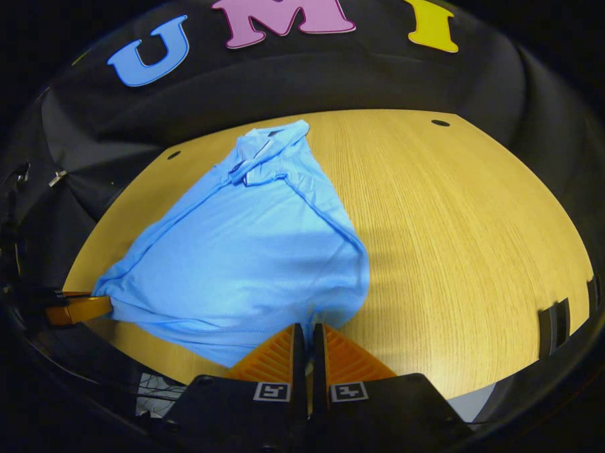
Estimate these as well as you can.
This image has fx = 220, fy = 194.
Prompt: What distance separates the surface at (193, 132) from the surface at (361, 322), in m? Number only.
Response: 0.839

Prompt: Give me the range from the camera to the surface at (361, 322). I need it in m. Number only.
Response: 0.166

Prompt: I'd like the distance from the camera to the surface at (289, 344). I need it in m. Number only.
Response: 0.110

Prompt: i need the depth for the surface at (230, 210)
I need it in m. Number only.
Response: 0.298

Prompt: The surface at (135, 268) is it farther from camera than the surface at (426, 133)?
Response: no

